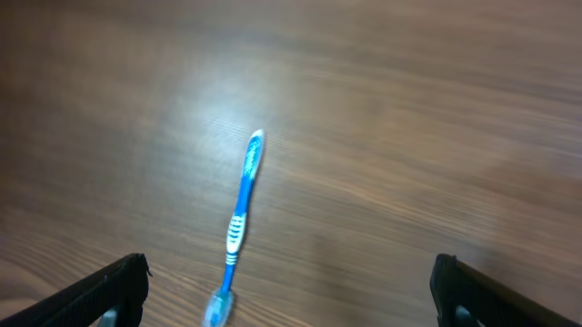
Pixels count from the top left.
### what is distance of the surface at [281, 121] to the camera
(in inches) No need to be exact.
11 in

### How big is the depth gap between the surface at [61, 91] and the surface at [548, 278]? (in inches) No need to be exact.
2 in

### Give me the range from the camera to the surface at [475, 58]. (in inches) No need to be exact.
11 in

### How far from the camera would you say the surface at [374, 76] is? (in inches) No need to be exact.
11 in

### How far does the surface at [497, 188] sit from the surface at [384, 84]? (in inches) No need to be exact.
6 in

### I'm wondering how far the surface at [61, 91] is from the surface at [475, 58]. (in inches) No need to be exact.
17 in

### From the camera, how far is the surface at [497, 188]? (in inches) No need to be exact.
11 in

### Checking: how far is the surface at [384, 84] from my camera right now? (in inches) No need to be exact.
11 in

